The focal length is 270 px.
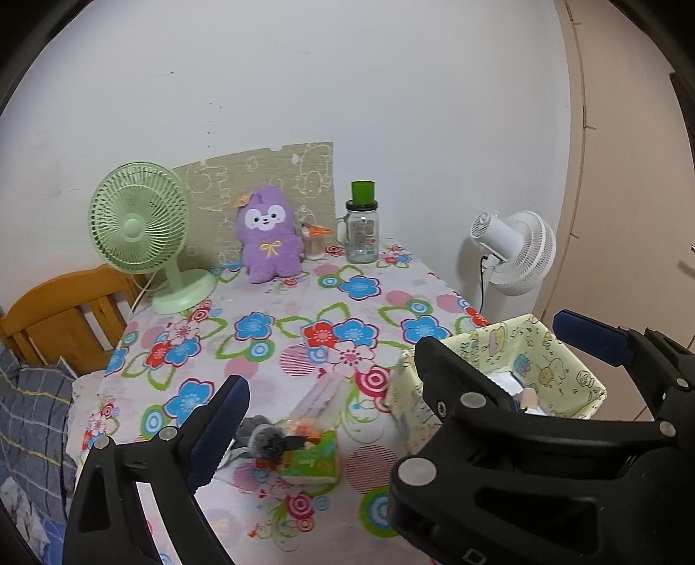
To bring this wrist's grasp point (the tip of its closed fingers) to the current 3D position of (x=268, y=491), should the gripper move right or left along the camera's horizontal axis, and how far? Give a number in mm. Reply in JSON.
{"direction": "left", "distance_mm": 84}

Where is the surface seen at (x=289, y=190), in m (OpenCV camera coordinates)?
(-0.149, -0.280, 0.608)

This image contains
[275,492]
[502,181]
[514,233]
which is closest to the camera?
[275,492]

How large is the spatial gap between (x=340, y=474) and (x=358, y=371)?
5.78 inches

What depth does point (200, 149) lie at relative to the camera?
1.560 feet

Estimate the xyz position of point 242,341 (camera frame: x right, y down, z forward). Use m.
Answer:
(-0.175, 0.061, 0.407)

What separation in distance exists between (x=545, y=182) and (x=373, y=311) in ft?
3.344

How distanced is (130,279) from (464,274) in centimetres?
109.4

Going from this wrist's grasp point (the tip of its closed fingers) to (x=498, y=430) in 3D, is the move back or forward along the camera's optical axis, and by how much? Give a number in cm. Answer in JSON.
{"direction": "back", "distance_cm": 8.0}

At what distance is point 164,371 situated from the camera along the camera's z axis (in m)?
0.345

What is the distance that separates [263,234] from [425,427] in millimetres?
485

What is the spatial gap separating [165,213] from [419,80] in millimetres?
699

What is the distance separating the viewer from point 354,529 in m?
0.185

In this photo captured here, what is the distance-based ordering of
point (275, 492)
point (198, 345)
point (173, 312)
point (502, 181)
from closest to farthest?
point (275, 492) < point (198, 345) < point (173, 312) < point (502, 181)

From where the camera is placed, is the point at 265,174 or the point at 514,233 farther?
the point at 514,233

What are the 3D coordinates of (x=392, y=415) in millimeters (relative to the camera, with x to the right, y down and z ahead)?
(50, 132, 295)

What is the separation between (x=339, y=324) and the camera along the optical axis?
1.441ft

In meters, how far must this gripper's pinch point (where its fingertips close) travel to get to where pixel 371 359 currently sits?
0.246

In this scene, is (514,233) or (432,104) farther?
(514,233)

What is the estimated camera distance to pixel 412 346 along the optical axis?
389mm

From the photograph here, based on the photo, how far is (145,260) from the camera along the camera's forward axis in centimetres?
37.6

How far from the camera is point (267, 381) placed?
1.118 ft

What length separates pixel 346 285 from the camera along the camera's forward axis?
0.540m

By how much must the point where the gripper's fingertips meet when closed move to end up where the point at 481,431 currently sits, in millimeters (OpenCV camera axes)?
(32, -4, -77)

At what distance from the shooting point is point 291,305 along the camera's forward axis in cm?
48.7

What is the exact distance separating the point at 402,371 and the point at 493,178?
845 millimetres

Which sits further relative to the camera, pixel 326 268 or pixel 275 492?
pixel 326 268
